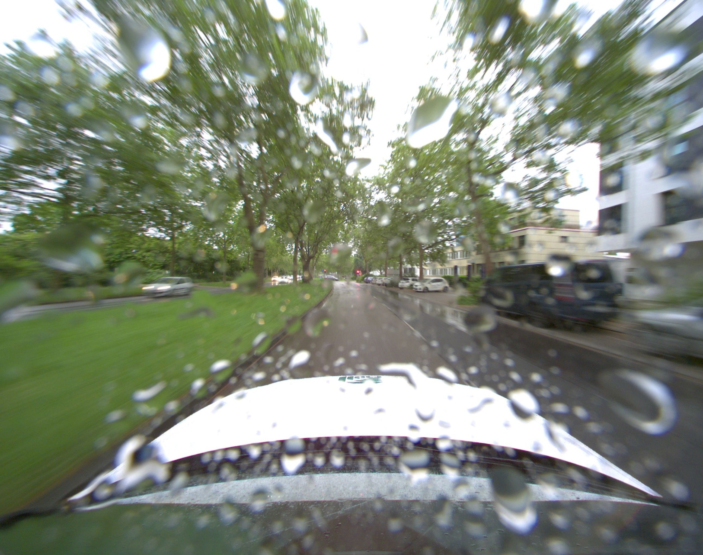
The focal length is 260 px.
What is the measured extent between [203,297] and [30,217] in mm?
18256

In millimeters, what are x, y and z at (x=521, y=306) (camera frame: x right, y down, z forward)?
(5571, 1016, 8862)

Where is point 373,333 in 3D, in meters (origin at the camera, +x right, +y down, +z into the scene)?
(0.45, 1.53, 7.10)

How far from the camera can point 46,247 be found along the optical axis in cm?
2420

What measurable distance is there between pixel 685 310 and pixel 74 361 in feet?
31.4

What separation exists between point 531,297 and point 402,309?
5221 mm

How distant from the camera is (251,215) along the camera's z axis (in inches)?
556

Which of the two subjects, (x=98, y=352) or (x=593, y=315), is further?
(x=593, y=315)

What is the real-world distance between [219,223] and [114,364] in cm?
3060

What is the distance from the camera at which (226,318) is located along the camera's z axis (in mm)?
6560

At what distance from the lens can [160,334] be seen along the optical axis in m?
5.00

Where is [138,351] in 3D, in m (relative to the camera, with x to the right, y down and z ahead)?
(-3.32, 1.14, 4.01)

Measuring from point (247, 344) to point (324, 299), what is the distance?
38.9 feet

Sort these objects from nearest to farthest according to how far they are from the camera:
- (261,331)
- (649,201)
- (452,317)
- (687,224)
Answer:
(261,331) → (452,317) → (687,224) → (649,201)

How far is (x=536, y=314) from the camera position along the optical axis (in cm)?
814

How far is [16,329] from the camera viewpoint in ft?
16.4

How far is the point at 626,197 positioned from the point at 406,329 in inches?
863

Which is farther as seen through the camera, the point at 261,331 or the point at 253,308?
the point at 253,308

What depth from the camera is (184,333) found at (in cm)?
498

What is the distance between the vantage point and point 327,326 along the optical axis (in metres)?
8.12

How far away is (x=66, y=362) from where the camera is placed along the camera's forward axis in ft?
11.4

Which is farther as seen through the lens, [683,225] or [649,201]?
[649,201]

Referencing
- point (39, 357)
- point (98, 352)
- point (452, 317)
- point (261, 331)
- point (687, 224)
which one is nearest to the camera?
point (39, 357)
